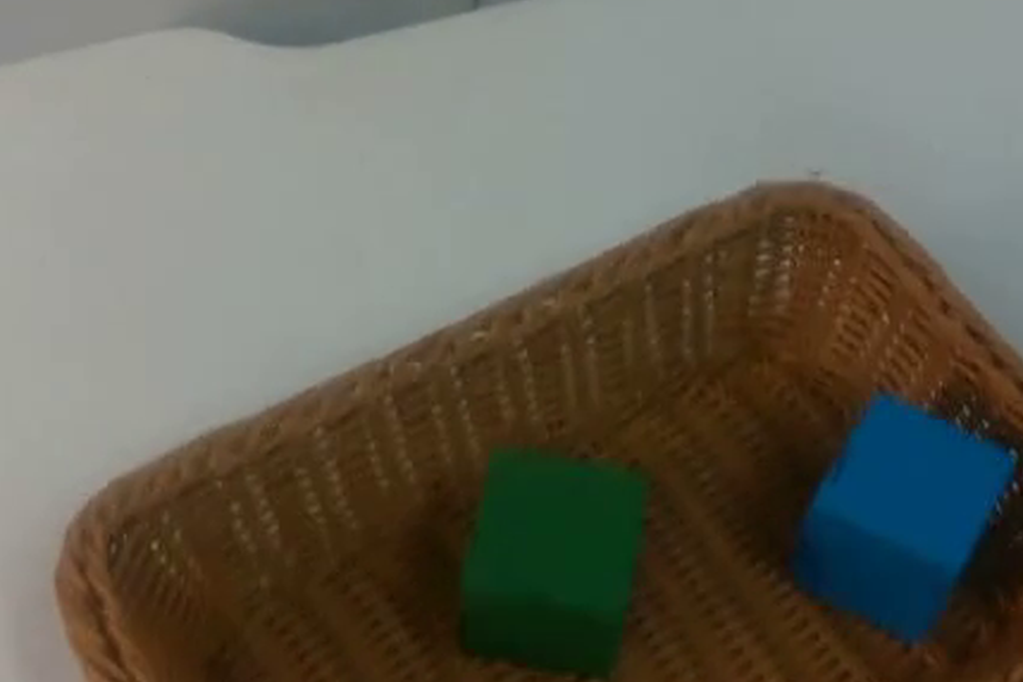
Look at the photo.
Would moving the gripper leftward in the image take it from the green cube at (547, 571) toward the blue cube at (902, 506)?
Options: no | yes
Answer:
no
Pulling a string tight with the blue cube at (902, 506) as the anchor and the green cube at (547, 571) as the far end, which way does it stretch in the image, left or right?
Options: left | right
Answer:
left
